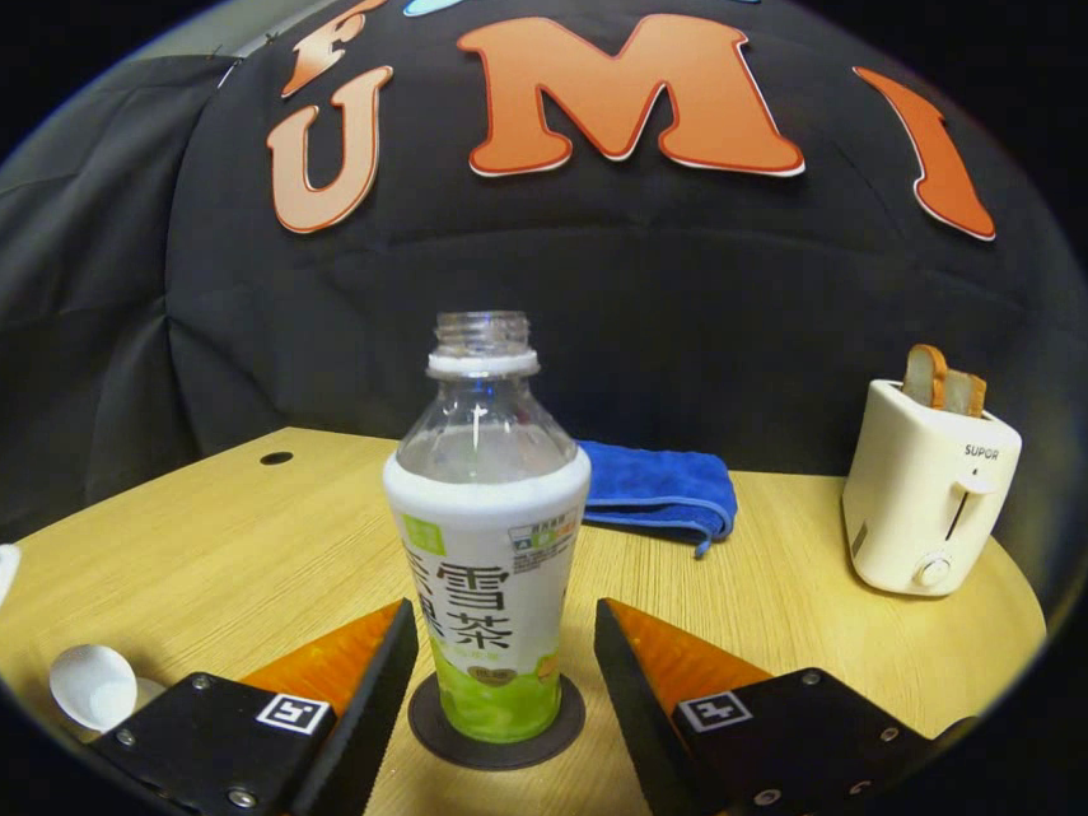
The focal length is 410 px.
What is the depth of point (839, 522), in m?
0.28
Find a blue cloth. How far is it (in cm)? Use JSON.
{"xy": [664, 490], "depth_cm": 31.7}
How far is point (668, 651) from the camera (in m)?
0.10
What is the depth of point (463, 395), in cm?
9.1
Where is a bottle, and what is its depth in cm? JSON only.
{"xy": [489, 465], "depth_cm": 8.3}
